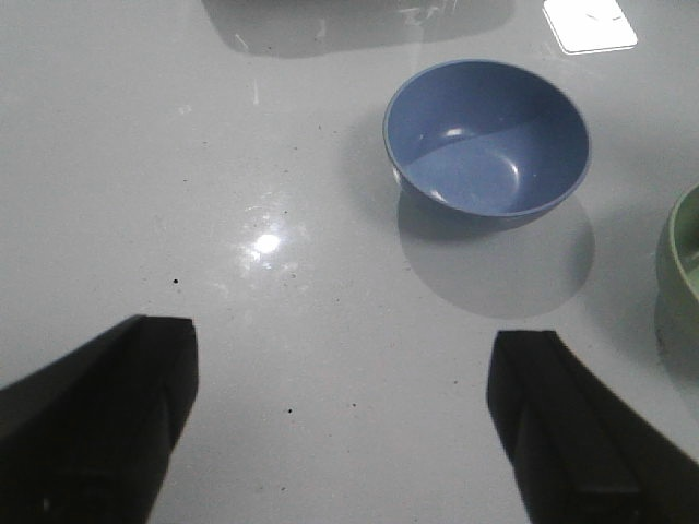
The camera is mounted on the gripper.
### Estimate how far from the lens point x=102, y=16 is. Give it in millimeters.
It's 498 mm away.

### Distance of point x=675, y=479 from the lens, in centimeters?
7.1 cm.

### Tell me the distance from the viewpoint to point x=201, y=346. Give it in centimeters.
Looks like 33.4 cm.

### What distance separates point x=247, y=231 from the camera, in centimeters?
Looks like 37.8 cm.

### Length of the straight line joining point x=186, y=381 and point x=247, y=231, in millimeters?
It comes to 280 mm.

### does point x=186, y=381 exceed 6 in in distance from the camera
Nope

